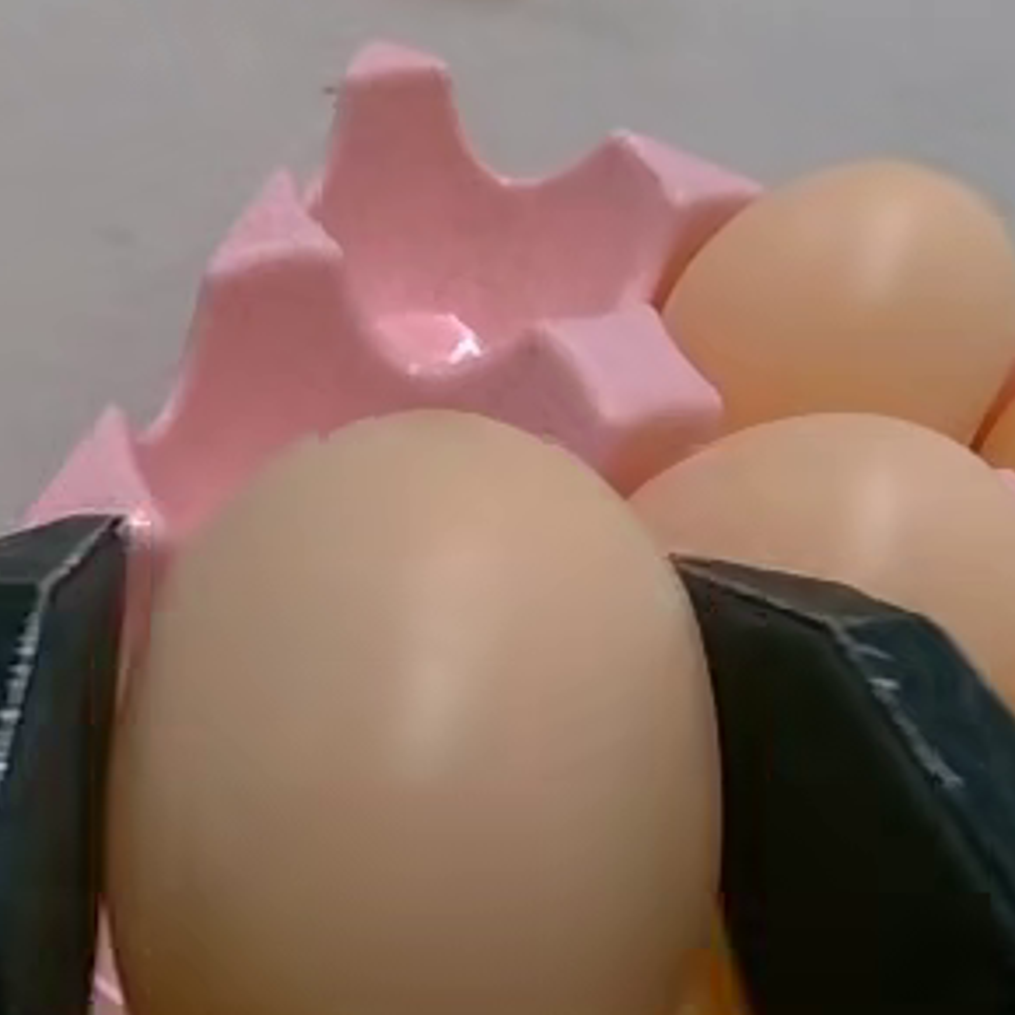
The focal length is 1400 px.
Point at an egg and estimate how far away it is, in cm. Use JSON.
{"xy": [414, 799], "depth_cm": 7.3}
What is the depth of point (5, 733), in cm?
6.7
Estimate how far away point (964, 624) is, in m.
0.119
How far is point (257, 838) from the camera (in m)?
0.074
